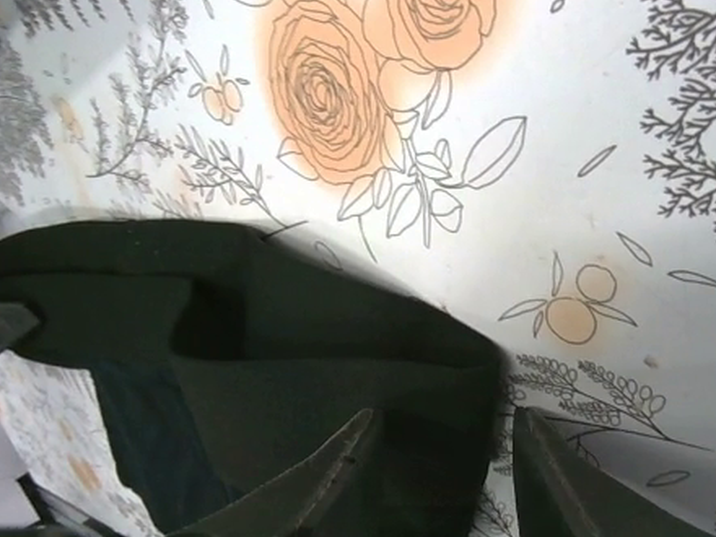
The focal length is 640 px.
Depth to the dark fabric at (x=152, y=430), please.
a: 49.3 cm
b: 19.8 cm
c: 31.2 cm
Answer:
c: 31.2 cm
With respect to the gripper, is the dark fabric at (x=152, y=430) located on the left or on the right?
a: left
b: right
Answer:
a: left
